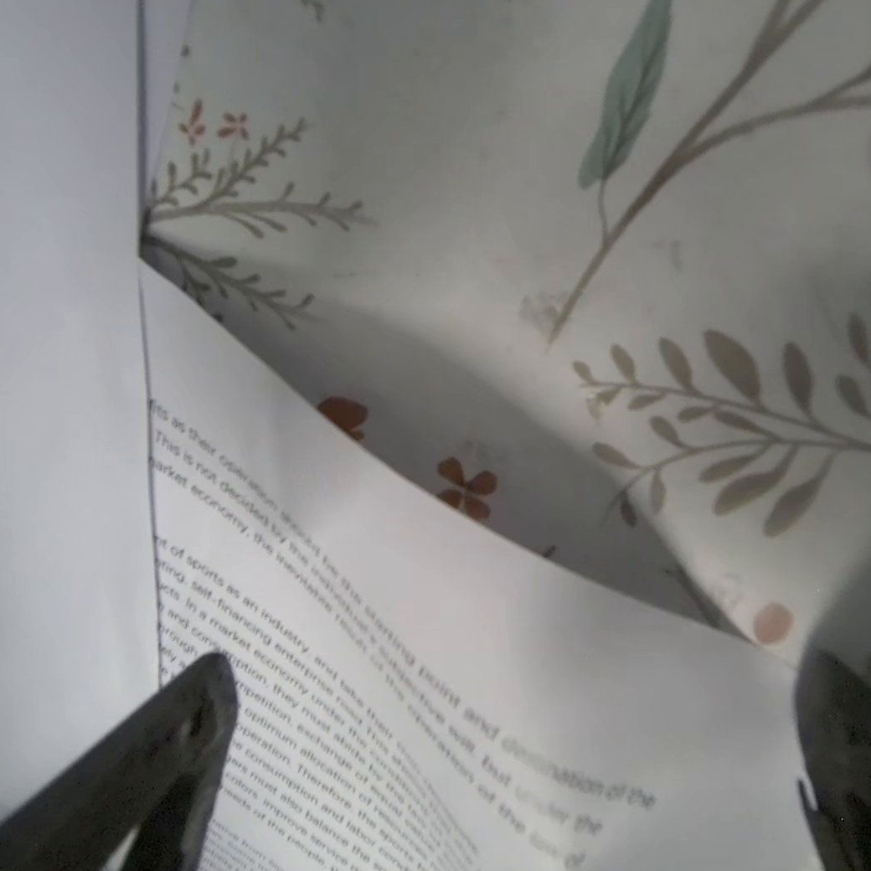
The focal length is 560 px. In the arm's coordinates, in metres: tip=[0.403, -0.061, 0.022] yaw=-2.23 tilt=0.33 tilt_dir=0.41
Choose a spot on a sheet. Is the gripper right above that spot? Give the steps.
Sheet: pixel (482, 659)
Going straight down, the gripper lands at: (534, 624)
Offset right in the picture: about -0.011 m
Offset up in the picture: about -0.011 m
Picture right, in the arm's axes = (cos(yaw), sin(yaw)) = (cos(-2.23), sin(-2.23)) = (-0.612, -0.790)
Picture up, in the arm's axes = (-sin(yaw), cos(yaw)) = (0.790, -0.612)
Move = offset right * picture right + offset up * picture up = -0.011 * (-0.612, -0.790) + (-0.011) * (0.790, -0.612) = (-0.002, 0.015) m
Target = tip + move = (0.403, -0.061) + (-0.002, 0.015) = (0.401, -0.046) m
Distance to move = sqrt((-0.002)^2 + 0.015^2) = 0.015 m
Lined up (within 0.02 m)? 0.015 < 0.02, so yes
